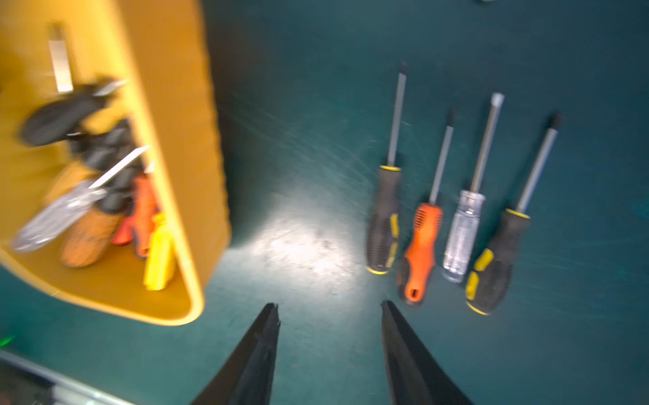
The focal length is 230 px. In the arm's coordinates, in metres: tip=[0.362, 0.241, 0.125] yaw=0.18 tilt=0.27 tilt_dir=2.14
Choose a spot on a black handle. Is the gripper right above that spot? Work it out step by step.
Black handle: at (55, 120)
Going straight down, the gripper lands at: (337, 227)
Gap right in the picture ≈ -0.193 m
Gap up in the picture ≈ 0.082 m
Picture right, in the arm's axes = (cos(yaw), sin(yaw)) = (cos(0.18), sin(0.18)) = (0.984, 0.179)
Picture up, in the arm's axes = (-sin(yaw), cos(yaw)) = (-0.179, 0.984)
Move = gap right × picture right + gap up × picture up = -0.193 × (0.984, 0.179) + 0.082 × (-0.179, 0.984) = (-0.205, 0.046) m
New position = tip + move = (0.362, 0.241) + (-0.205, 0.046) = (0.157, 0.287) m
Distance to move = √((-0.205)² + 0.046²) = 0.210 m
Lined up (within 0.02 m)? 0.210 ≥ 0.02, so no
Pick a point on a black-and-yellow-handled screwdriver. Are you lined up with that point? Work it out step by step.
Black-and-yellow-handled screwdriver: at (384, 222)
Going straight down, the gripper lands at: (337, 227)
Gap right in the picture ≈ 0.037 m
Gap up in the picture ≈ 0.014 m
Picture right, in the arm's axes = (cos(yaw), sin(yaw)) = (cos(0.18), sin(0.18)) = (0.984, 0.179)
Picture up, in the arm's axes = (-sin(yaw), cos(yaw)) = (-0.179, 0.984)
Move = gap right × picture right + gap up × picture up = 0.037 × (0.984, 0.179) + 0.014 × (-0.179, 0.984) = (0.034, 0.020) m
New position = tip + move = (0.362, 0.241) + (0.034, 0.020) = (0.396, 0.261) m
Distance to move = √(0.034² + 0.020²) = 0.039 m
Lined up (within 0.02 m)? 0.039 ≥ 0.02, so no
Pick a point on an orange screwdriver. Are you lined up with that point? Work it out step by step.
Orange screwdriver: at (417, 263)
Going straight down, the gripper lands at: (337, 227)
Gap right in the picture ≈ 0.069 m
Gap up in the picture ≈ -0.022 m
Picture right, in the arm's axes = (cos(yaw), sin(yaw)) = (cos(0.18), sin(0.18)) = (0.984, 0.179)
Picture up, in the arm's axes = (-sin(yaw), cos(yaw)) = (-0.179, 0.984)
Move = gap right × picture right + gap up × picture up = 0.069 × (0.984, 0.179) + (-0.022) × (-0.179, 0.984) = (0.072, -0.009) m
New position = tip + move = (0.362, 0.241) + (0.072, -0.009) = (0.434, 0.232) m
Distance to move = √(0.072² + (-0.009)²) = 0.073 m
Lined up (within 0.02 m)? 0.073 ≥ 0.02, so no
